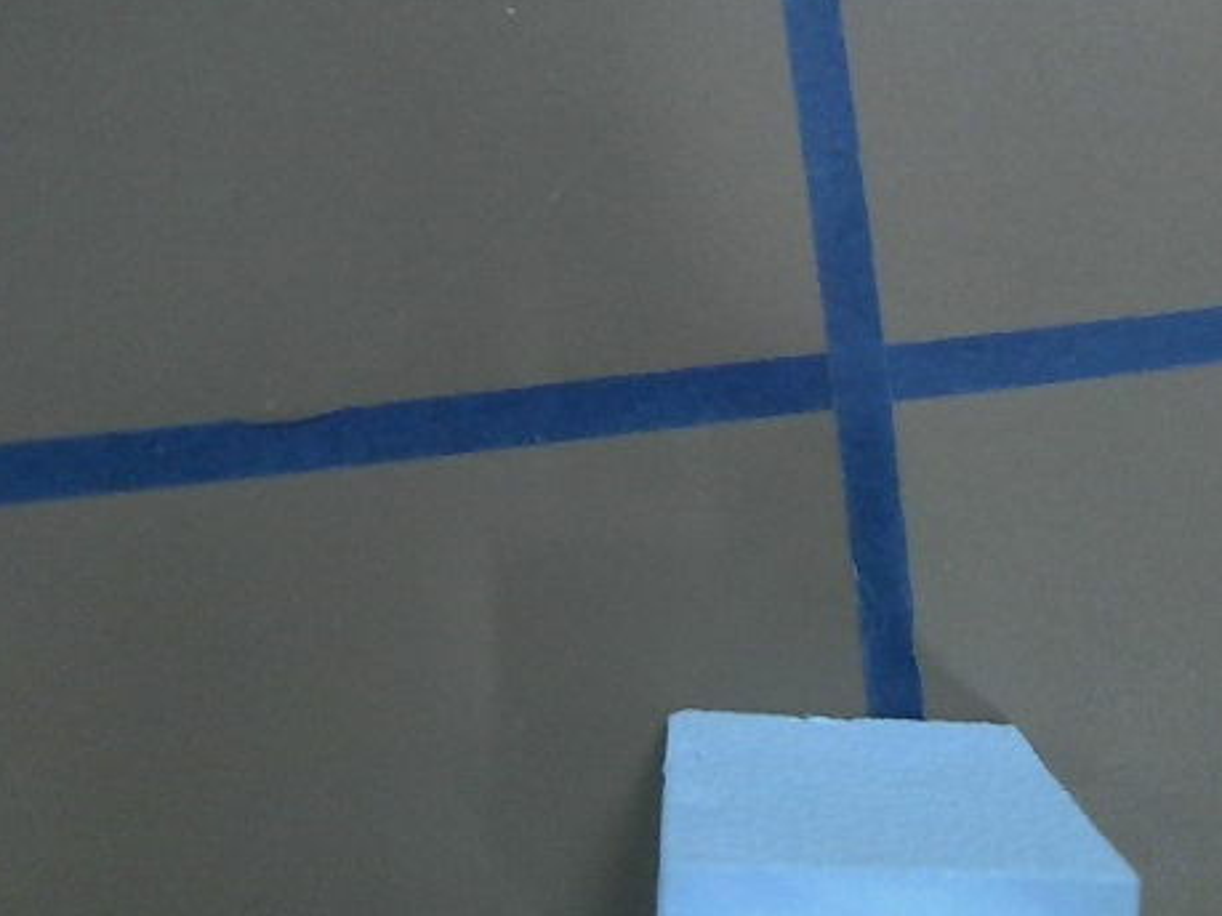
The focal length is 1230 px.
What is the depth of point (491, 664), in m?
0.20
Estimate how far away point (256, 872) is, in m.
0.20
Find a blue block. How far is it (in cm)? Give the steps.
Position in the image: (821, 842)
Opposite edges: (661, 837), (1100, 837)
Apparent size = 1100 - 661 = 439 px
Physical size ~ 5.7 cm
Depth = focal length * physical size / apparent size = 1230 * 5.7 / 439 = 16.0 cm
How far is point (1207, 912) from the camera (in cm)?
21.5
